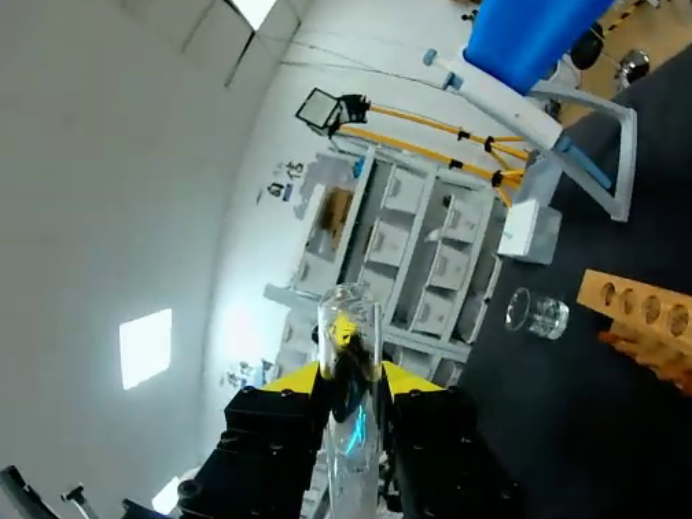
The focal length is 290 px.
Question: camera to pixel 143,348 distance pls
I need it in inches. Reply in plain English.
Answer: The estimated depth of pixel 143,348 from the camera is 72.2 inches.

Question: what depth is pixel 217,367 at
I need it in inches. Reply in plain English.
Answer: Relative to the camera, pixel 217,367 sits at a depth of 108.8 inches.

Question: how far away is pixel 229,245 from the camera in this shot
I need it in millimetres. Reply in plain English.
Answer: The camera is separated from pixel 229,245 by 2618 millimetres.

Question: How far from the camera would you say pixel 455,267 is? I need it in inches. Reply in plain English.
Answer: From where the picture was taken, pixel 455,267 is about 68.3 inches away.

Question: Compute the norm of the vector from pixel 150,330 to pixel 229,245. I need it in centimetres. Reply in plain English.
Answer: The distance separating pixel 150,330 and pixel 229,245 is roughly 111.1 centimetres.

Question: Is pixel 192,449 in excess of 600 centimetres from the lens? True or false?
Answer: False

